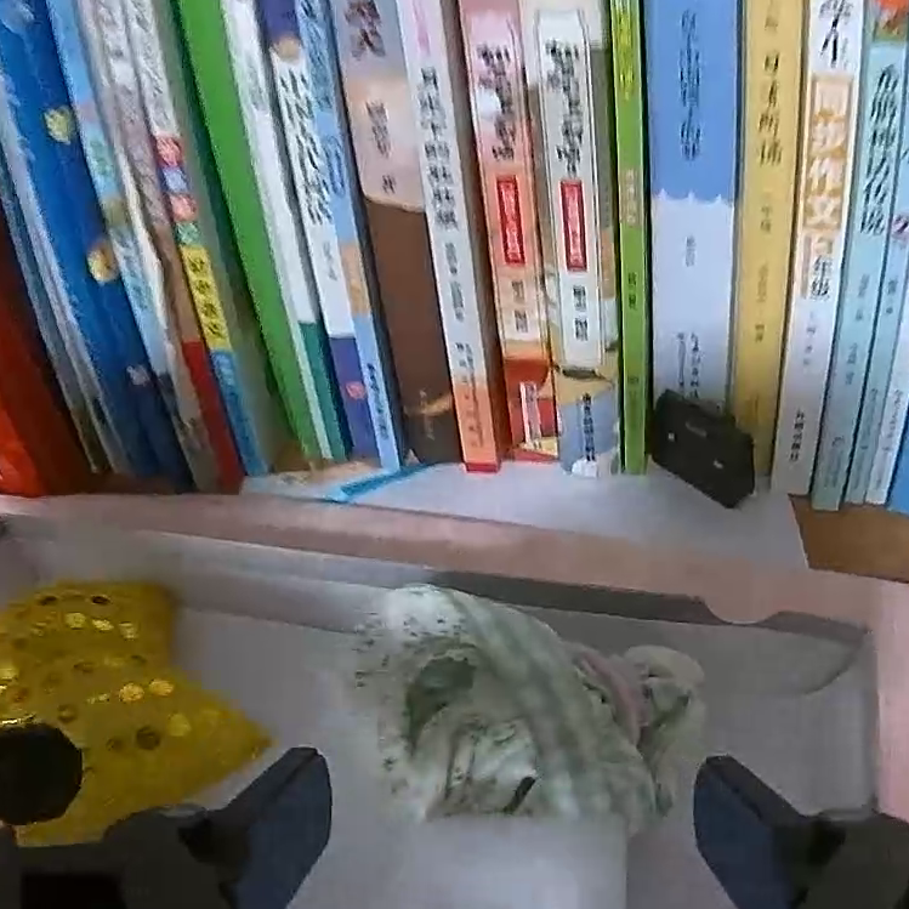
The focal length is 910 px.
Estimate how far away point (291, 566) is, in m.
0.28
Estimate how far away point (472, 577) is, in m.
0.27
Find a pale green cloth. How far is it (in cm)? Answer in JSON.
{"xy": [487, 716], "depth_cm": 18.6}
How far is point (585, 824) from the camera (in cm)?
17.8
